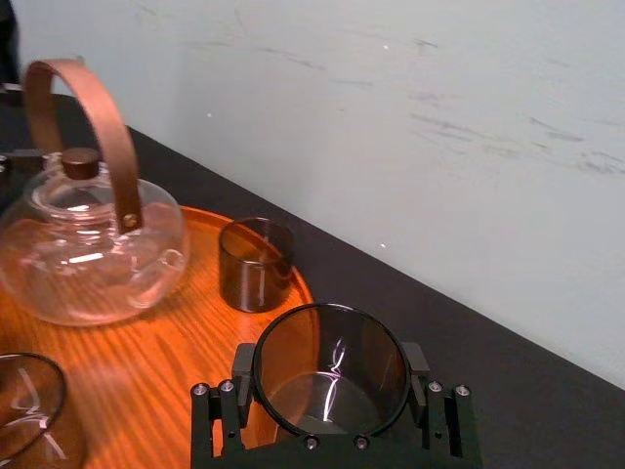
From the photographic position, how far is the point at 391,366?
0.18m

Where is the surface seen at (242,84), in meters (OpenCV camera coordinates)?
(-0.090, -0.196, 0.481)

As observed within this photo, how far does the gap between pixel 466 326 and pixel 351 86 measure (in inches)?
10.44

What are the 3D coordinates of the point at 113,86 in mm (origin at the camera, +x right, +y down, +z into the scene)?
(-348, -267, 660)

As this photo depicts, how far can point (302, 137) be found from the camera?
0.46 m

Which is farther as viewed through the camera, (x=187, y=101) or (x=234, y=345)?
(x=187, y=101)

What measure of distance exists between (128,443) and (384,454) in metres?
0.19

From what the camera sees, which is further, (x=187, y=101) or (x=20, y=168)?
(x=187, y=101)

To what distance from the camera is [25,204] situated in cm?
28.3

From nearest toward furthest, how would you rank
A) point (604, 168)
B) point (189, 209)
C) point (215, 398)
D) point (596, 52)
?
point (215, 398)
point (596, 52)
point (604, 168)
point (189, 209)

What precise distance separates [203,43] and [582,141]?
443 mm

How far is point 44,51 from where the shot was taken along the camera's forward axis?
76.7 cm

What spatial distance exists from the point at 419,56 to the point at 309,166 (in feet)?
0.58

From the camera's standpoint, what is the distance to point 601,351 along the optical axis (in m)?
0.34

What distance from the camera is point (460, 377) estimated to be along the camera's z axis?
31.9cm

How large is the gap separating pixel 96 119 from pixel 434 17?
0.905 feet

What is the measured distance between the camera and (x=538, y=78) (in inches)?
11.59

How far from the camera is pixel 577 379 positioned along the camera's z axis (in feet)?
1.10

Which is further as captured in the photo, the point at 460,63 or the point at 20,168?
the point at 460,63

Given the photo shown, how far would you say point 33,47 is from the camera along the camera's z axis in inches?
30.97

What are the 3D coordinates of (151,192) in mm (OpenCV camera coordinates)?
(-142, -41, 334)

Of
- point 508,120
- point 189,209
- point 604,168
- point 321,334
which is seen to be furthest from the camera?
point 189,209

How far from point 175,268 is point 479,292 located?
29.6 centimetres
